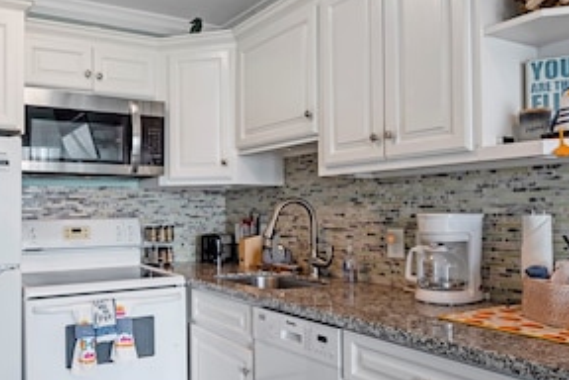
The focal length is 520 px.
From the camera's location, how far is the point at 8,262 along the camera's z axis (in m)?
1.89

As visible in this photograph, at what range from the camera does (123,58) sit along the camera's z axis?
2693 mm

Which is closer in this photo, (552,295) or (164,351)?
(552,295)

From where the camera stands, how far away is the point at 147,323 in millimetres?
2299

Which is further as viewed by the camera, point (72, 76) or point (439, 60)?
point (72, 76)

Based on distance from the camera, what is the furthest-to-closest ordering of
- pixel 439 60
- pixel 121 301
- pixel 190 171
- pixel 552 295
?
pixel 190 171 > pixel 121 301 > pixel 439 60 > pixel 552 295

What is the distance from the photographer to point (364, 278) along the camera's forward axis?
2.53 m

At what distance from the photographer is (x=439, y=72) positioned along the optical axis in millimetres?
1866

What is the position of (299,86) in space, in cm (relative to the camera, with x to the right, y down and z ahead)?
(4, -46, 241)

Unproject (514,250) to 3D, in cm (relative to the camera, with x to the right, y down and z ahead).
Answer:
(77, 21, 200)

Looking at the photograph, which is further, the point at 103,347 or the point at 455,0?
the point at 103,347

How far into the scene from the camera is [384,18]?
6.66ft

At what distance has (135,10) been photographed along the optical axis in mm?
2954

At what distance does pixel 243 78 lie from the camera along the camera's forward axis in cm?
277

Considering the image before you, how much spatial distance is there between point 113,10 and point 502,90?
209 cm

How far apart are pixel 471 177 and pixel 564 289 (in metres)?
0.68

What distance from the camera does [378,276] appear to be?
8.09ft

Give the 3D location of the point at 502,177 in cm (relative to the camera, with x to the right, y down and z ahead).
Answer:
(74, -4, 204)

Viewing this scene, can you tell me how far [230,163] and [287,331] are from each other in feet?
3.82

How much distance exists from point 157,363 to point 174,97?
1.40m

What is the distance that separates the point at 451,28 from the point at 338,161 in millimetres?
631

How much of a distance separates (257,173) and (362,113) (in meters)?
0.93

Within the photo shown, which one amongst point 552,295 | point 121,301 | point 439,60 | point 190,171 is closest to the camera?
point 552,295
